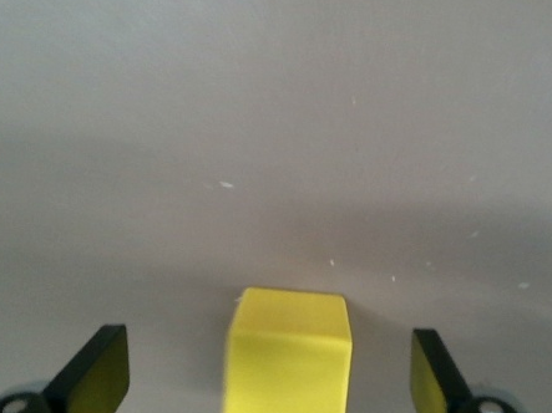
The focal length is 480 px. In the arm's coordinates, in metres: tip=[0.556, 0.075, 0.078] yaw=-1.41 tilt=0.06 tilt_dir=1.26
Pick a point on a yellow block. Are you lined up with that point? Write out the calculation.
Yellow block: at (290, 340)
Where the gripper would land: (291, 270)
Gap right in the picture ≈ 0.004 m
Gap up in the picture ≈ -0.015 m
Picture right, in the arm's axes = (cos(yaw), sin(yaw)) = (cos(-1.41), sin(-1.41)) = (0.160, -0.987)
Picture up, in the arm's axes = (-sin(yaw), cos(yaw)) = (0.987, 0.160)
Move = gap right × picture right + gap up × picture up = 0.004 × (0.160, -0.987) + (-0.015) × (0.987, 0.160) = (-0.014, -0.006) m
Target = tip + move = (0.556, 0.075) + (-0.014, -0.006) = (0.542, 0.069) m
Length of the move = √((-0.014)² + (-0.006)²) = 0.015 m
Lined up (within 0.02 m)? 0.015 < 0.02, so yes
